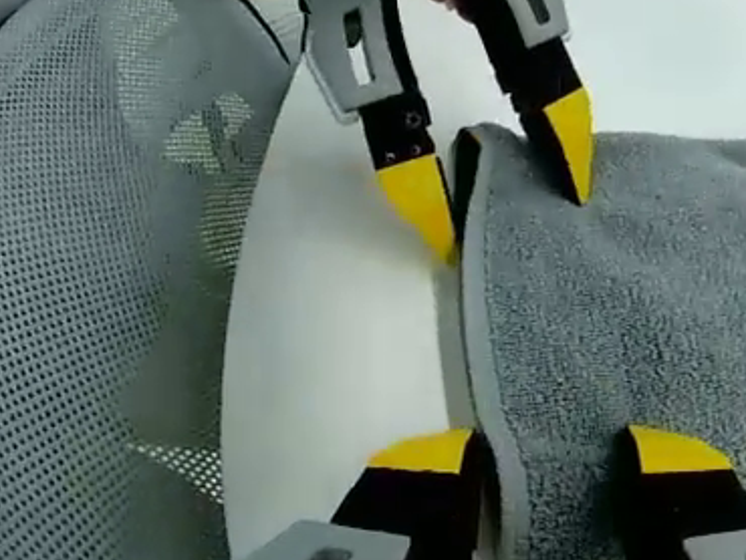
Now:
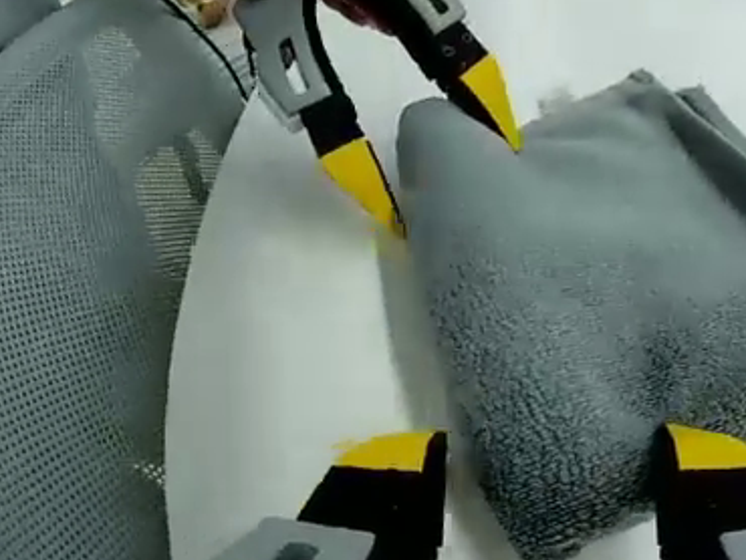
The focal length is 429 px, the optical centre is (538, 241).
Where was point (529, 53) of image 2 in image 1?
[603, 34]
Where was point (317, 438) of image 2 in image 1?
hidden
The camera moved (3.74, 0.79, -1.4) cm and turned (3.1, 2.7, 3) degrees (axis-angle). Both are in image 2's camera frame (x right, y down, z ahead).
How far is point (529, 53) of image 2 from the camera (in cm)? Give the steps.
In image 1: (603, 34)
Lens distortion: too large to triangulate
Depth by eye: about 34.3 cm
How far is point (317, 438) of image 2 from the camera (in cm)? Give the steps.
In image 1: hidden, so can't triangulate
Depth by eye: about 12.3 cm
